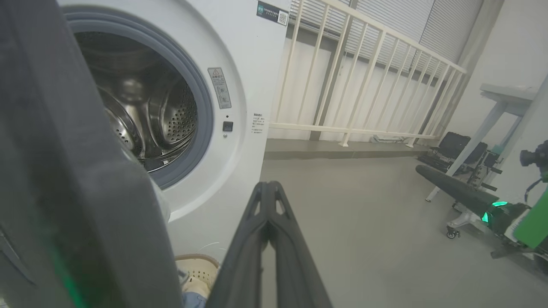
Please report the distance between the lens and the surface at (325, 199). Reply in plain English.
The surface at (325, 199) lies at roughly 117.7 cm from the camera.

dist the surface at (221, 66) to the surface at (321, 236)? Reply in plain English.
The vector from the surface at (221, 66) to the surface at (321, 236) has a length of 76.4 cm.

Are the camera and the surface at (221, 66) separated by more than 80 cm? Yes or no?
No.

Which is farther out, the surface at (321, 236) or the surface at (275, 142)? Reply in plain English.
Between the surface at (275, 142) and the surface at (321, 236), the one that lies farther from the camera is the surface at (275, 142).

I want to know how far the surface at (300, 200) is from the camera. Reply in plain English.
In camera coordinates, the surface at (300, 200) has a depth of 112.3 cm.

Camera-to-surface at (198, 187) range? Reply in plain English.
Looking through the camera, the surface at (198, 187) is about 50.8 cm away.

